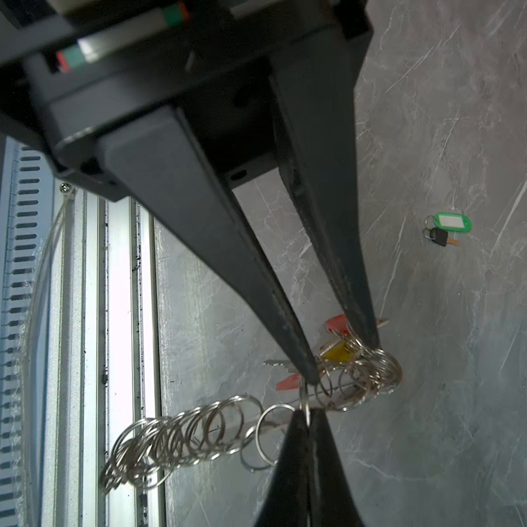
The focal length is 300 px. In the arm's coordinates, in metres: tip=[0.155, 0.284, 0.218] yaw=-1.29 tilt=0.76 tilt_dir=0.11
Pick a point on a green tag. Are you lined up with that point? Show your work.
Green tag: pixel (449, 225)
Where the gripper would land if lowered vertically: (271, 369)
Gap right in the picture ≈ 0.209 m
Gap up in the picture ≈ 0.151 m
Picture right, in the arm's axes = (cos(yaw), sin(yaw)) = (cos(-1.29), sin(-1.29)) = (0.277, -0.961)
Picture up, in the arm's axes = (-sin(yaw), cos(yaw)) = (0.961, 0.277)
Move = gap right * picture right + gap up * picture up = 0.209 * (0.277, -0.961) + 0.151 * (0.961, 0.277) = (0.203, -0.159) m
Target = tip + move = (0.155, 0.284) + (0.203, -0.159) = (0.358, 0.125) m
Distance to move = sqrt(0.203^2 + (-0.159)^2) = 0.258 m
Lined up (within 0.02 m)? 0.258 >= 0.02, so no
